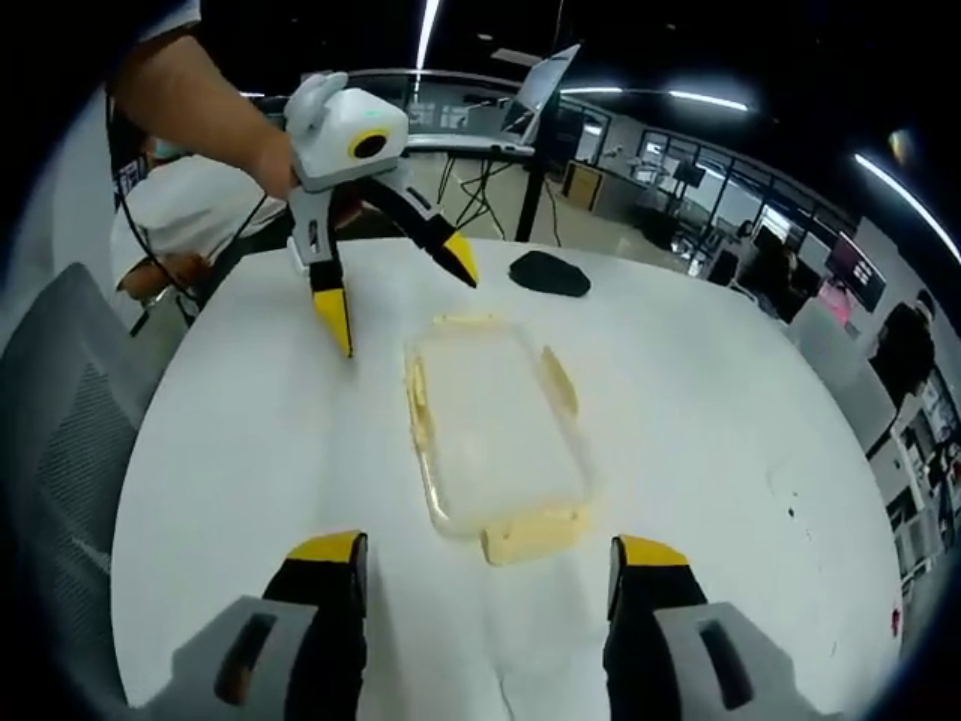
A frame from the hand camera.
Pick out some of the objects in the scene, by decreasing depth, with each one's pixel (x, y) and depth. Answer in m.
computer monitor: [688, 173]; 2.912 m
black cloth: [536, 271]; 0.355 m
clear plastic food container: [499, 443]; 0.206 m

